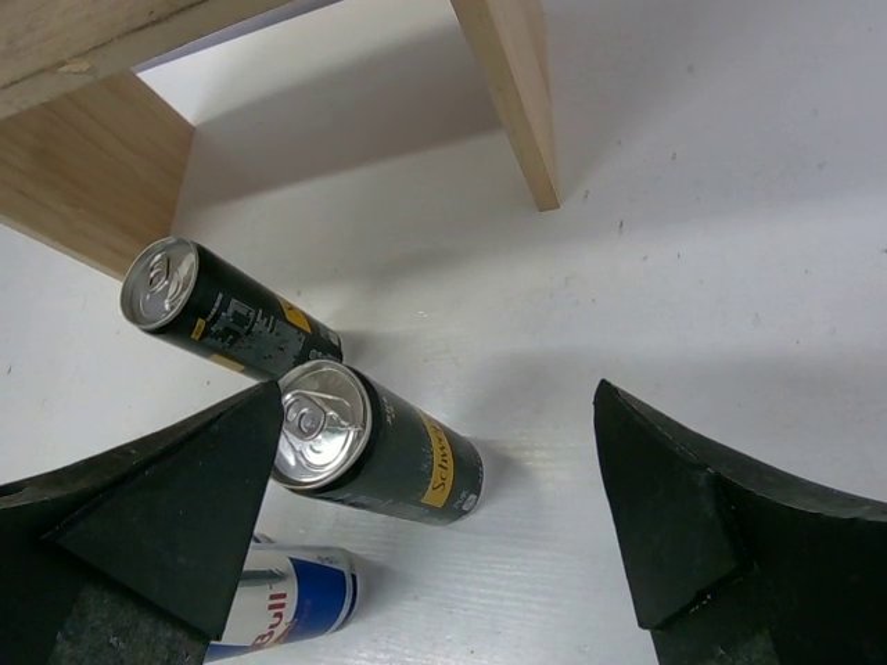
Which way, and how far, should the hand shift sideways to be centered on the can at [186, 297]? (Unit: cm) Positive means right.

-13.3

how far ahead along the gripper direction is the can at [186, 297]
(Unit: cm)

10.8

